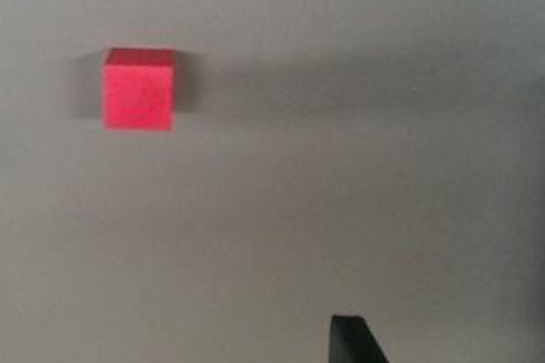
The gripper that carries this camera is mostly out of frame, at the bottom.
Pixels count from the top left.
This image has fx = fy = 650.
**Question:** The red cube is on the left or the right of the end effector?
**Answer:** left

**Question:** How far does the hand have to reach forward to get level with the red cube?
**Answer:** 6.6 in

